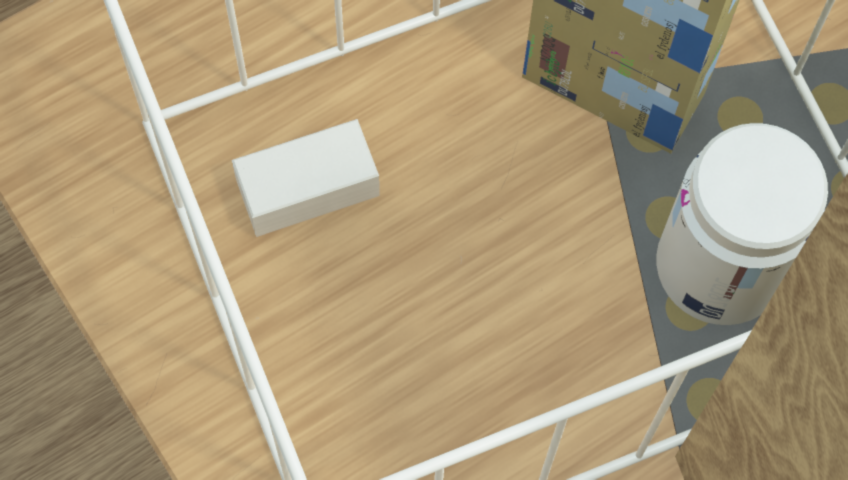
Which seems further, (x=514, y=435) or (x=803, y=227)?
(x=803, y=227)

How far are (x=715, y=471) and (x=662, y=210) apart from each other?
16.0cm

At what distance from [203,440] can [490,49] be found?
24.7 cm

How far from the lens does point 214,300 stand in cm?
88.1

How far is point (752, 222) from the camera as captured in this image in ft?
2.582

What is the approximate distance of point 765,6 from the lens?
939 mm

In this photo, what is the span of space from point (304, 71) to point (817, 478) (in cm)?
38.5

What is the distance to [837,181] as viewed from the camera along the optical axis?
2.992 feet

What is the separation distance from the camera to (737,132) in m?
0.801

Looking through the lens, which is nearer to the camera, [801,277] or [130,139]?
[801,277]

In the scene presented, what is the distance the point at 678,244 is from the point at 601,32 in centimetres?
10.3

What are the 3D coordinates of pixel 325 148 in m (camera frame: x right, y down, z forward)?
(-0.047, -0.044, 0.884)

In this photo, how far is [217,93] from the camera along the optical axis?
0.918 metres

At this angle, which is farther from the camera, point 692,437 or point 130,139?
point 130,139

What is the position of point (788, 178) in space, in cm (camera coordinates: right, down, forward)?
(15.8, -2.7, 79.4)

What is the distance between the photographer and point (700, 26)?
79.0 centimetres

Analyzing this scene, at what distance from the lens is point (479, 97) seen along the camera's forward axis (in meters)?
0.928
